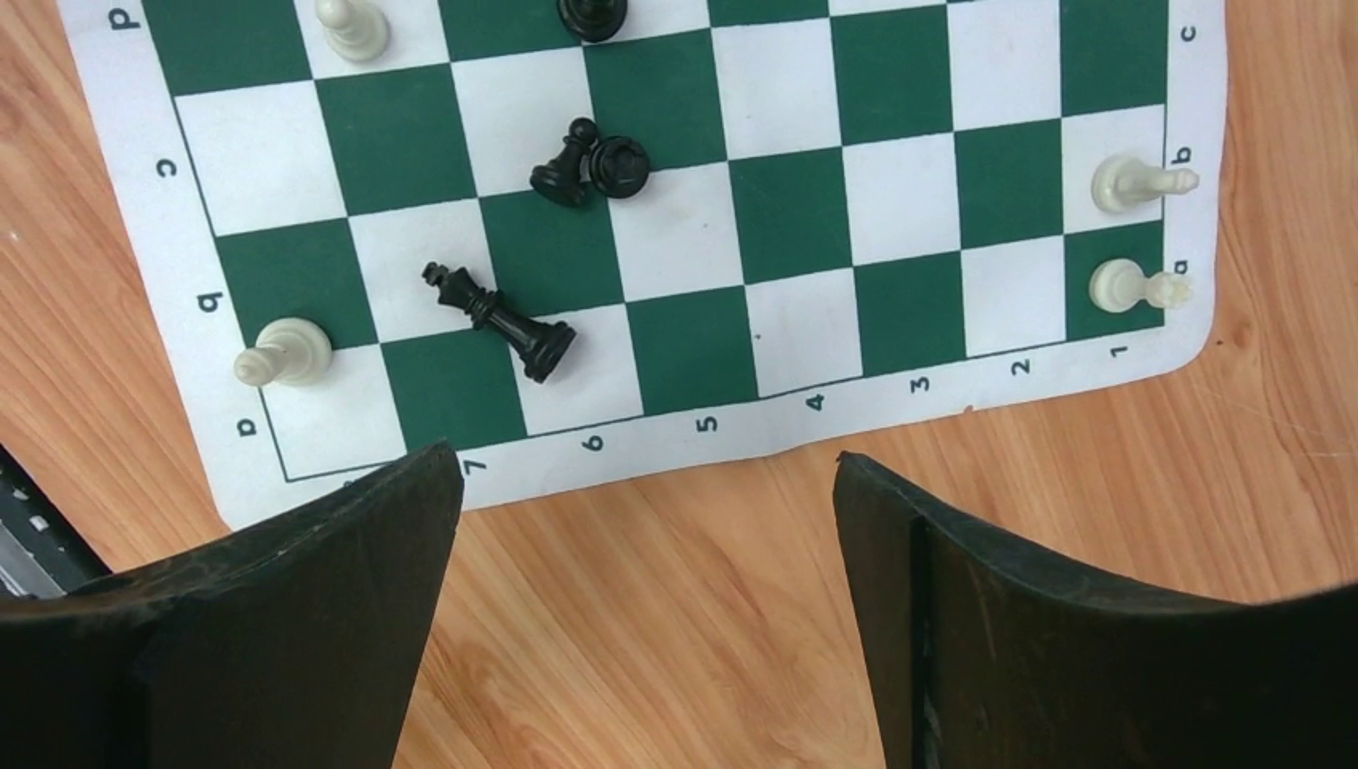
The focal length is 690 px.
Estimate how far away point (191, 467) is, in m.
0.20
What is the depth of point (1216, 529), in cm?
26.3
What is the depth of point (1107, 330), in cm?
23.7
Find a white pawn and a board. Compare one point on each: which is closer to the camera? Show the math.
White pawn: pixel (285, 359), depth ≈ 19.3 cm
Board: pixel (827, 289), depth ≈ 21.9 cm
Compare the depths: 19.3 < 21.9
Answer: white pawn
